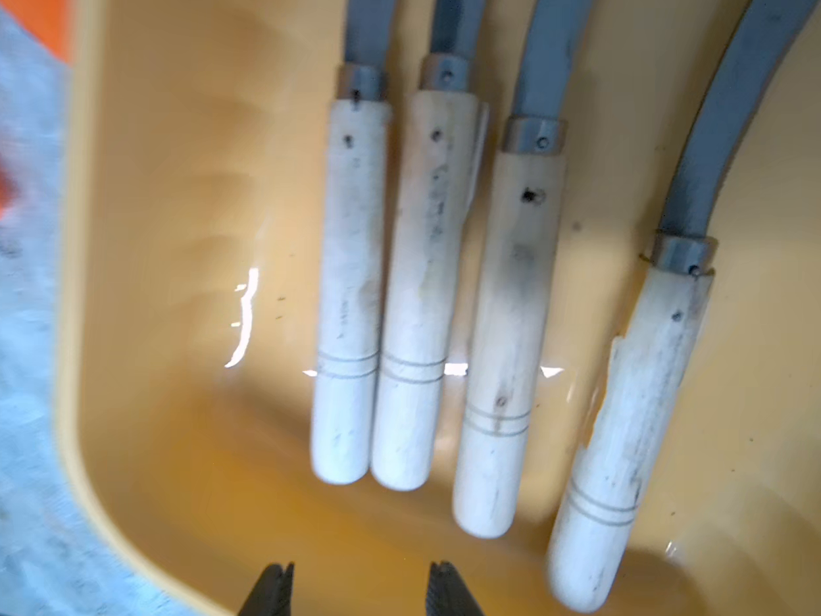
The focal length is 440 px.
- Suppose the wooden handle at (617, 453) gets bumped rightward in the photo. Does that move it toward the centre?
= no
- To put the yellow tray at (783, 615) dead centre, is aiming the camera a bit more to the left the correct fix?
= no
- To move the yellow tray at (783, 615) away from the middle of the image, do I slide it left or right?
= right
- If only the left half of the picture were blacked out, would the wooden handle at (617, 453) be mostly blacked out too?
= no
